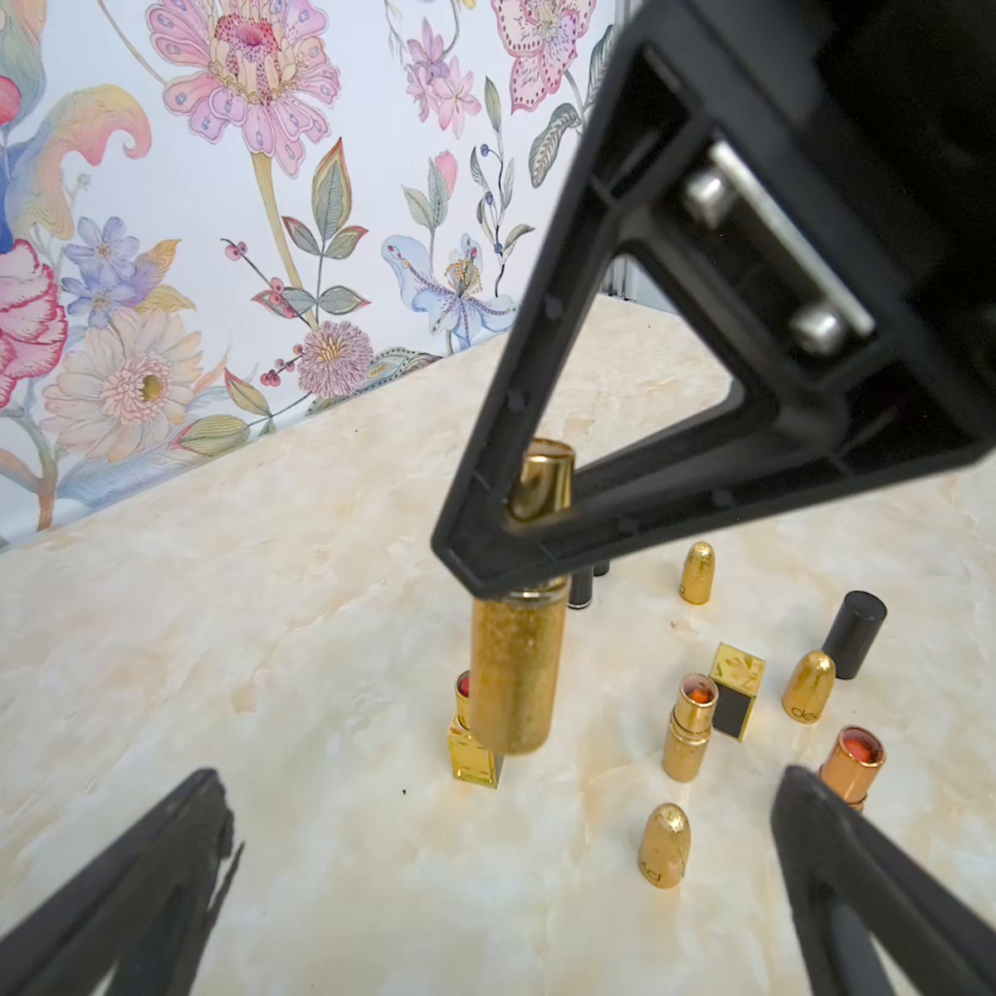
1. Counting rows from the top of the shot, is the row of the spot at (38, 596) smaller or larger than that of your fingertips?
The row number is smaller for the spot at (38, 596).
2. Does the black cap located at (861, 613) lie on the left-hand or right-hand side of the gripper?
The black cap located at (861, 613)? right.
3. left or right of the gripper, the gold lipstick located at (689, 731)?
right
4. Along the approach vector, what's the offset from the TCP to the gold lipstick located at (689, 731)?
Looks like 11.8 centimetres.
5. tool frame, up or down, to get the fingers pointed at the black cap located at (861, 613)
For pointing at the black cap located at (861, 613), the required vertical shift in gripper coordinates is down.
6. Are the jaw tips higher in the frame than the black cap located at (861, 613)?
No.
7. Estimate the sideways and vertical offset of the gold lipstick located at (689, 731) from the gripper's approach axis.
It's 8.6 centimetres to the right and 12.2 centimetres down in the gripper's frame.
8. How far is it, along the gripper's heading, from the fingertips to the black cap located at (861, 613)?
The black cap located at (861, 613): 17.1 centimetres.
